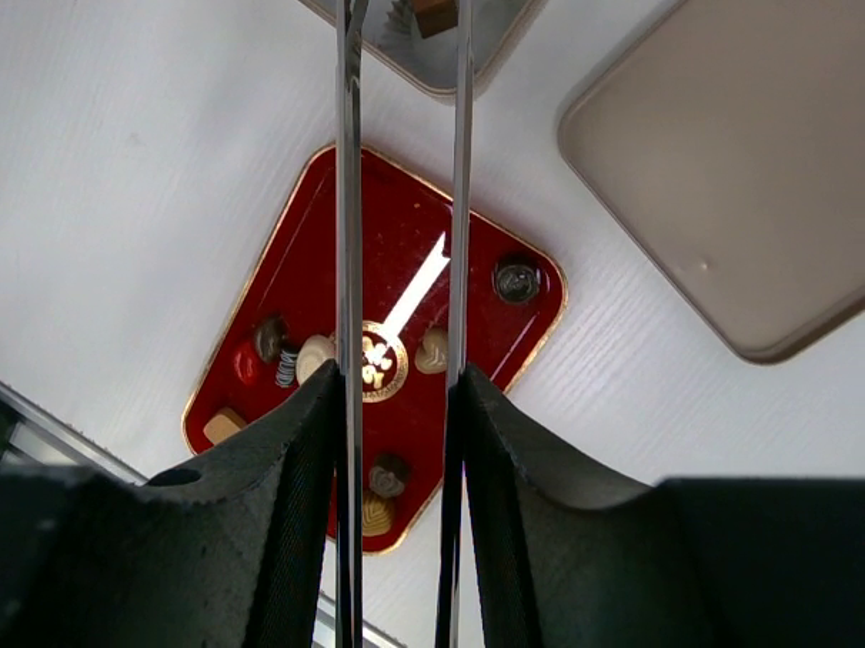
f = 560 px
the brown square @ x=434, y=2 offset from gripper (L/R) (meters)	right: 0.013
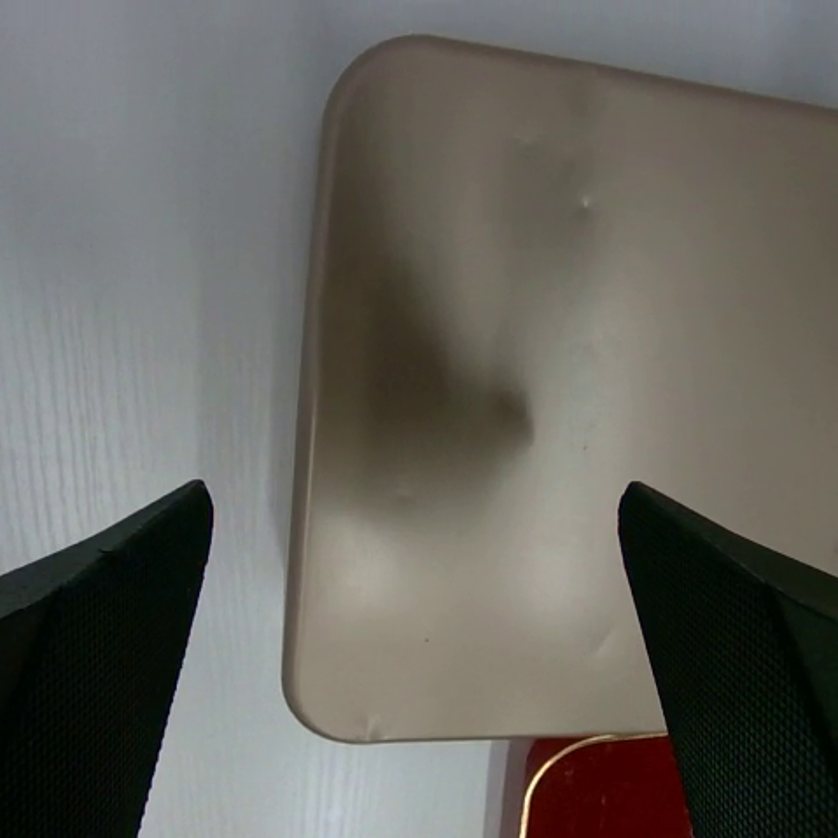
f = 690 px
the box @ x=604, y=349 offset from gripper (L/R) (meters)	right: 0.047
